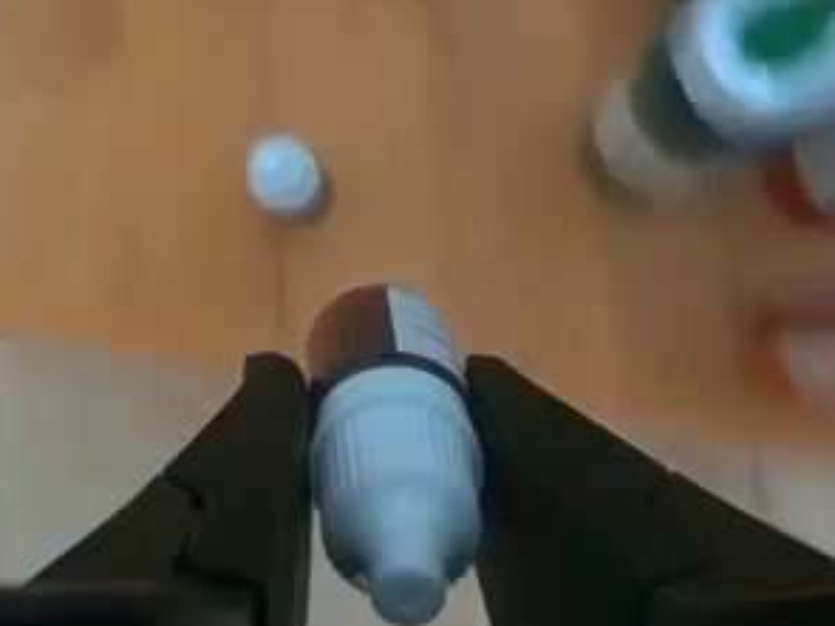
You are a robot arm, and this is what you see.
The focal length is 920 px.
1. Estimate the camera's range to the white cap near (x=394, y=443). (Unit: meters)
~0.08 m.
